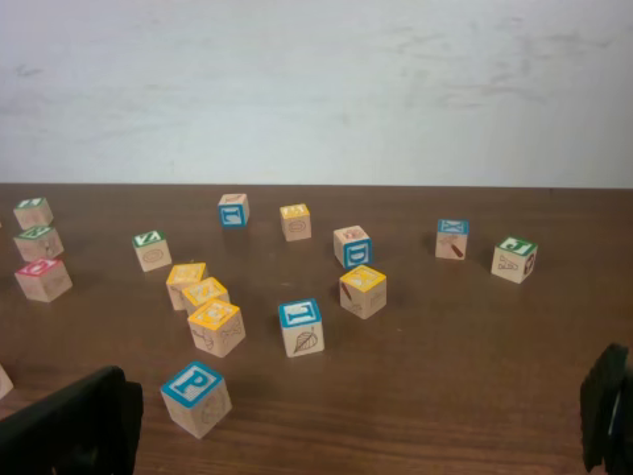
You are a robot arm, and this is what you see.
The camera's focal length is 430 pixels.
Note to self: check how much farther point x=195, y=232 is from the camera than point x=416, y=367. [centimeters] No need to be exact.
22 cm

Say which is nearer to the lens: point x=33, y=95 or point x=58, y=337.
point x=58, y=337

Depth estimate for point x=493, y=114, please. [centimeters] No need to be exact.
54 cm

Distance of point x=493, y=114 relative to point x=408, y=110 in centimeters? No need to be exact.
11 cm

